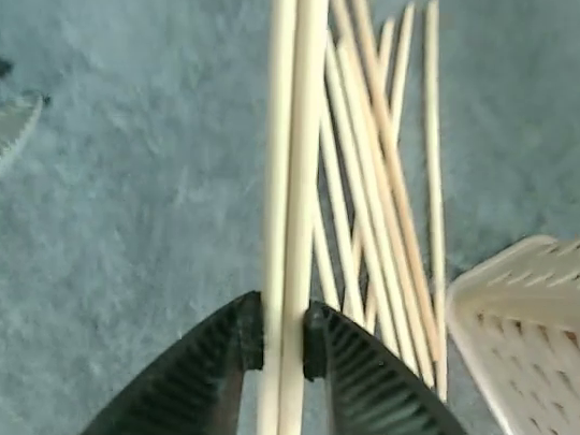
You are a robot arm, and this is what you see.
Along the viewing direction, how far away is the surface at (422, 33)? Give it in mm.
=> 251
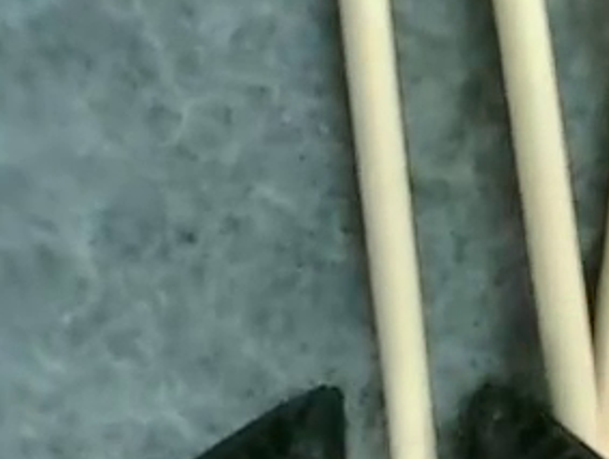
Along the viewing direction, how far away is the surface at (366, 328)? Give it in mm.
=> 119
